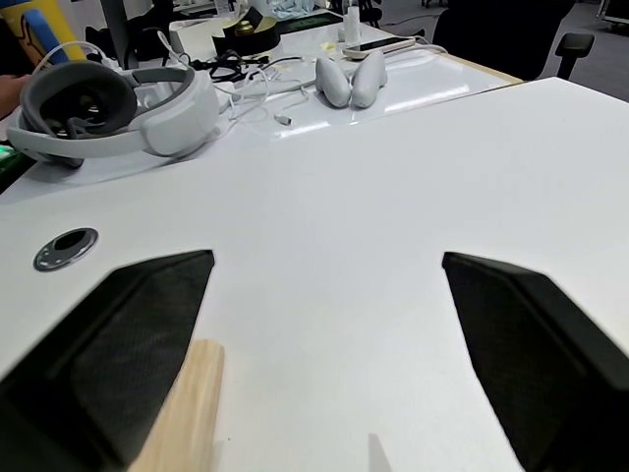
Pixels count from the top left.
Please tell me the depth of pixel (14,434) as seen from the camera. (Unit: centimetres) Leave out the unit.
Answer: 4.3
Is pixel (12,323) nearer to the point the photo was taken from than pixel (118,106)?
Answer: yep
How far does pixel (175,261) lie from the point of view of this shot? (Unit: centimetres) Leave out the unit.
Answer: 7.8
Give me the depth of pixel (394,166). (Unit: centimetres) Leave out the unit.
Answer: 32.3
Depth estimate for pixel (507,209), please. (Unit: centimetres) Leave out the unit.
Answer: 25.2
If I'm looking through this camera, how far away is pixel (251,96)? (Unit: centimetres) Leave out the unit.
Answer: 56.4
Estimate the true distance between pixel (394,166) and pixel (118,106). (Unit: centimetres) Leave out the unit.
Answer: 47.7
